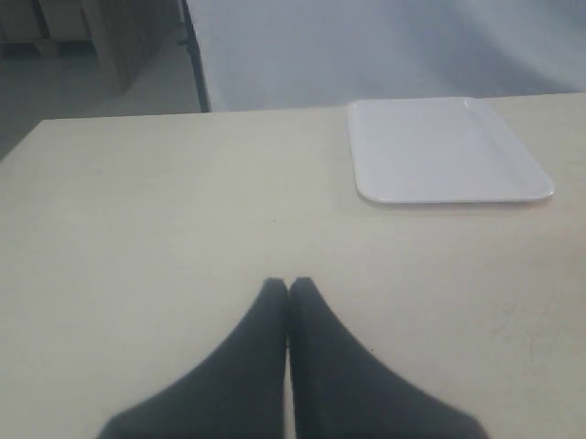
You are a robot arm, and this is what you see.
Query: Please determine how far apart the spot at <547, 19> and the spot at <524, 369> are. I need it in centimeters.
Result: about 68.8 cm
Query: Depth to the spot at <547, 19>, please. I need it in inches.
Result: about 30.3 in
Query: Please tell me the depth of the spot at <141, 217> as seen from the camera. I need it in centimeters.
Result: about 46.2 cm
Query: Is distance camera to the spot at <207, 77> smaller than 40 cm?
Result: no
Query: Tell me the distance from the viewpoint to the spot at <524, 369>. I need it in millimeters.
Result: about 296 mm
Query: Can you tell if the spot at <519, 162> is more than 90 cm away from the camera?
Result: no
